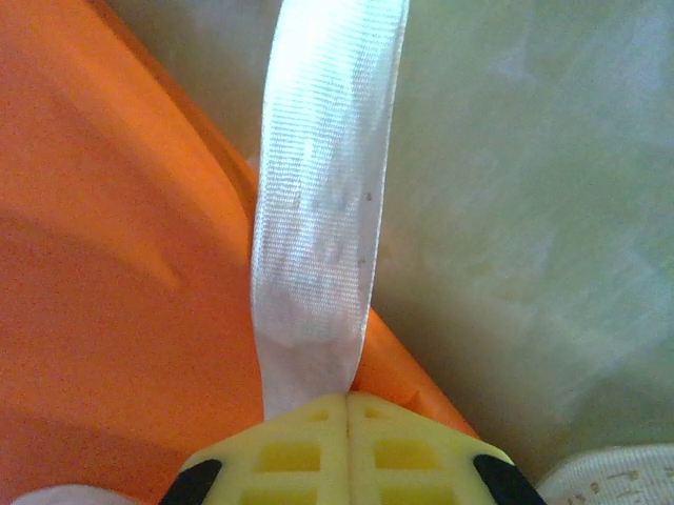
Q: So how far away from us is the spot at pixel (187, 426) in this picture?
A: About 129 millimeters
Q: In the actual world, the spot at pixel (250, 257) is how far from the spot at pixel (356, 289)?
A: About 28 millimeters
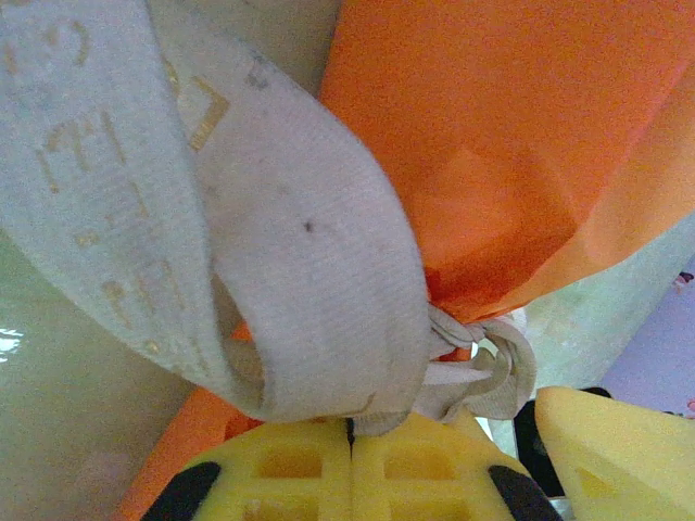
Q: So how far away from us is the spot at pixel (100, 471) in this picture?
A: About 116 millimeters
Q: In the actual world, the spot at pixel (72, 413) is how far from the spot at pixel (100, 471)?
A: About 25 millimeters
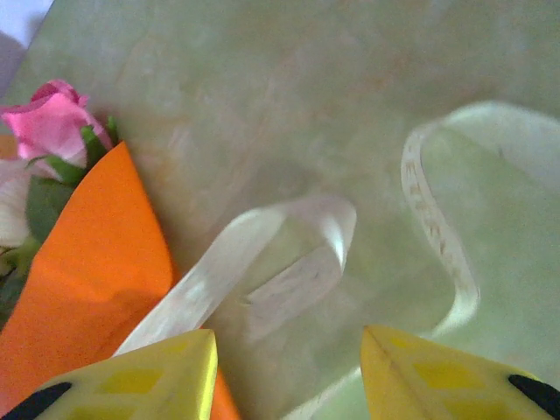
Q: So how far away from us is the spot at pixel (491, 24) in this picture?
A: About 144 millimeters
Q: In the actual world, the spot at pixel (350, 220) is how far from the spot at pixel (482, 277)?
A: About 65 millimeters
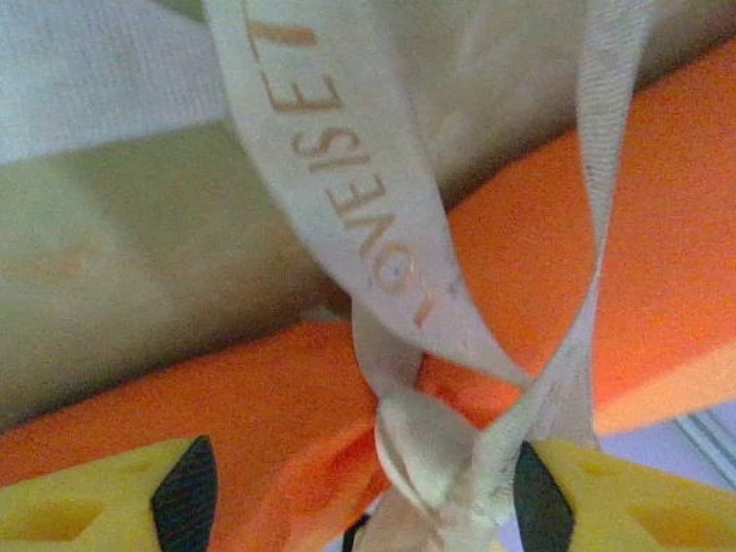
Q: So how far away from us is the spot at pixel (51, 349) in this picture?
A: About 117 millimeters
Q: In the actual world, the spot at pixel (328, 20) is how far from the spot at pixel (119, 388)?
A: About 100 millimeters
